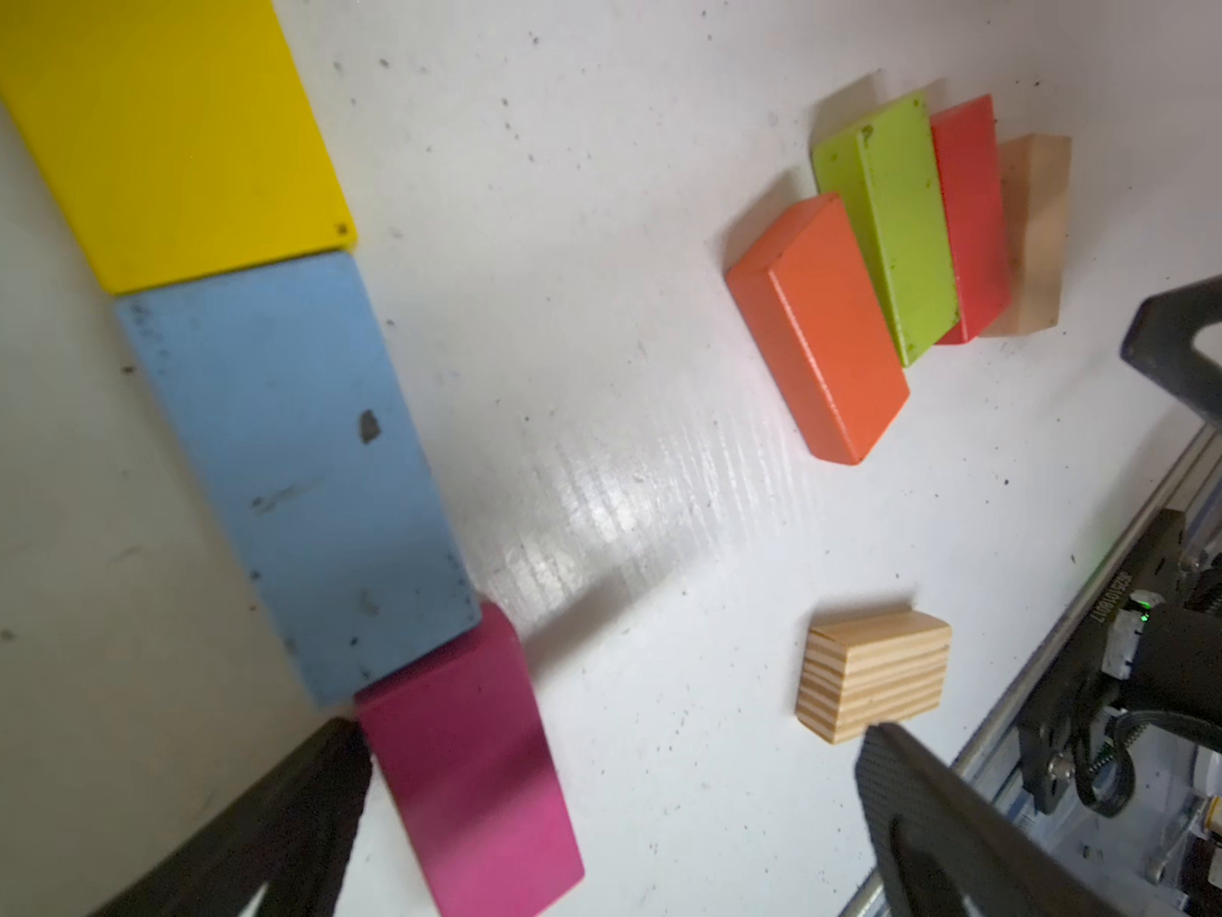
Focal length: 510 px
depth to the blue block near <259, 348>:
0.069 meters
more remote of the yellow block near <153, 93> and the light pink block near <447, 717>:
The light pink block
the blue block near <259, 348> maximum length:
0.060 meters
